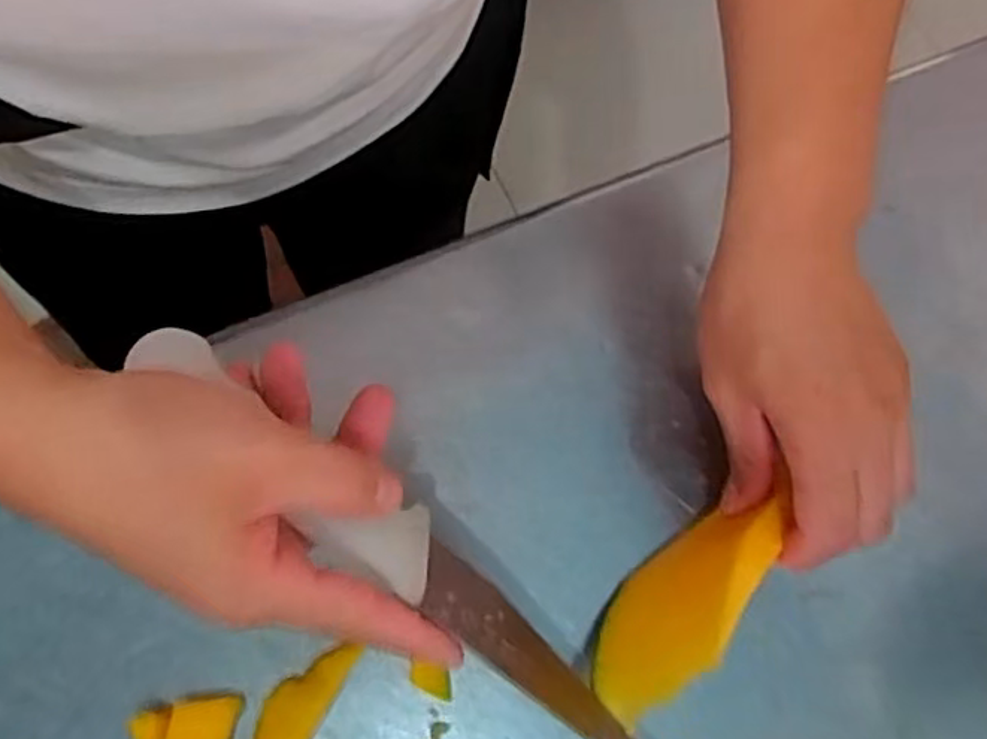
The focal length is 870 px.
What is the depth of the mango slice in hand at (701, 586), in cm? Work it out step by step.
Opposite edges: (590, 681), (788, 526)
Real size ≈ 9.3 cm
Size in the image = sqrt((788 - 590)^2 + (681 - 526)^2) = 251 px
Depth = focal length * real size / size in the image = 870 * 9.3 / 251 = 32.2 cm
